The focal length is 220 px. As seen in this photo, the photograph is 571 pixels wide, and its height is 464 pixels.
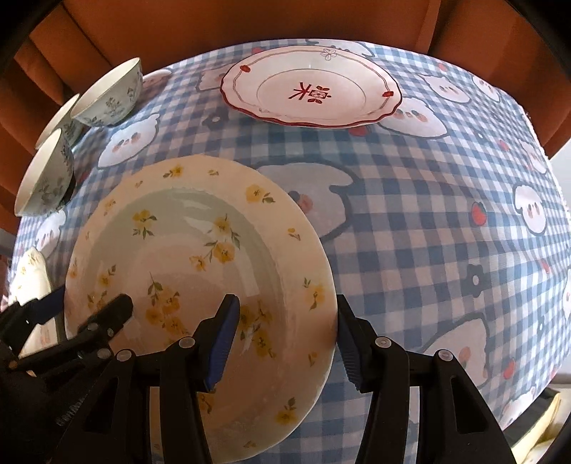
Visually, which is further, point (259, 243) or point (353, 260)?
point (353, 260)

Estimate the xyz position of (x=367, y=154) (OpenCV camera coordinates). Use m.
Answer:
(0.071, -0.078, 0.169)

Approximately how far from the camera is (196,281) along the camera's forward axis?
0.133m

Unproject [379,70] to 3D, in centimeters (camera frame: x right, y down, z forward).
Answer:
(10.5, -19.2, 16.8)

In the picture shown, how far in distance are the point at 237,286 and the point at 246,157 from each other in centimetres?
10.8

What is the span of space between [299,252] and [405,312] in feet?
0.290

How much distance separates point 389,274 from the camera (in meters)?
0.137

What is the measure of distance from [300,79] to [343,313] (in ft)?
0.800

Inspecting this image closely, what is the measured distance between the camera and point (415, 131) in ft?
0.583

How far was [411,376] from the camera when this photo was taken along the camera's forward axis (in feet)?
0.202

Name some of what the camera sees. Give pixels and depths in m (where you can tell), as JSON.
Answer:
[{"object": "red-trimmed plate", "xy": [310, 89], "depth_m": 0.192}, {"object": "bowls", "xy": [106, 96]}, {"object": "flowered plate", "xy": [200, 271], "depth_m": 0.134}]

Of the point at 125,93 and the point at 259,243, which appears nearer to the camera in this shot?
the point at 259,243

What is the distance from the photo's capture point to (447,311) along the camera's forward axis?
12.5 centimetres

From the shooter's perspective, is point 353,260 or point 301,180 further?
point 301,180

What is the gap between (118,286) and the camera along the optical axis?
0.430 feet

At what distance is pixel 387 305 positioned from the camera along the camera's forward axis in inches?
5.16

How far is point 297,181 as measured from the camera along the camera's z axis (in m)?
0.163

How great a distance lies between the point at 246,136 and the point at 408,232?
159mm
